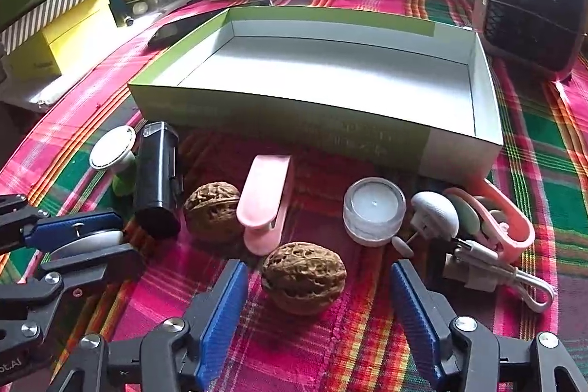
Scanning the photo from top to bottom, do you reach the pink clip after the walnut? No
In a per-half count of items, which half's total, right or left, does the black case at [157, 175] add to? Left
